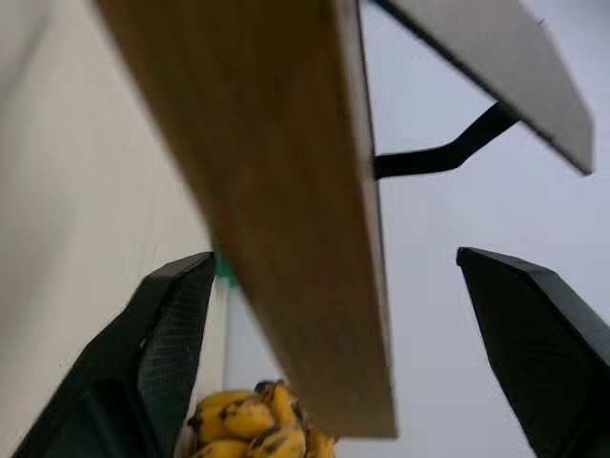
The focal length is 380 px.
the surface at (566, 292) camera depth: 7.1 centimetres
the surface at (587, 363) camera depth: 5.9 centimetres
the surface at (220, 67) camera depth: 6.3 centimetres
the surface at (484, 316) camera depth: 9.3 centimetres
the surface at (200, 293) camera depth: 9.2 centimetres
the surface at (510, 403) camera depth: 8.1 centimetres
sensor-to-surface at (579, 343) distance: 6.1 centimetres
